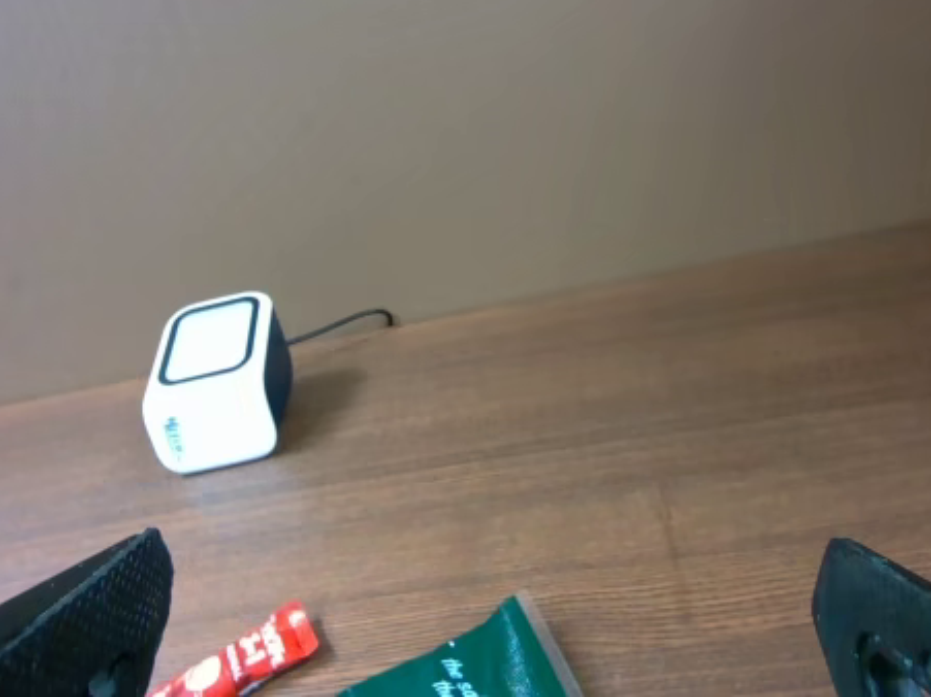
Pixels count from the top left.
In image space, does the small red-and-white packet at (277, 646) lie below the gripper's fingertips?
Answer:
Yes
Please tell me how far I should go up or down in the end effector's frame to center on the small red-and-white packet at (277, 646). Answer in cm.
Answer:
Down: 19.6 cm
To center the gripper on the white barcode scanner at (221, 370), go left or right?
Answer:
Left
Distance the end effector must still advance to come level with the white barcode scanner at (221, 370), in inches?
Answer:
13.5 in
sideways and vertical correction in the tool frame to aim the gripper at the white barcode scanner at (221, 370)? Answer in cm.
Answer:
Left: 19.5 cm and down: 15.5 cm
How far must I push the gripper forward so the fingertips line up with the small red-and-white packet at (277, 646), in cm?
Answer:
14.8 cm
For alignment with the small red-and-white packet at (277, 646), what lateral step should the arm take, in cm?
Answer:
Left: 10.2 cm
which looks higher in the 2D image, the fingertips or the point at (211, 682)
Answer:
The fingertips
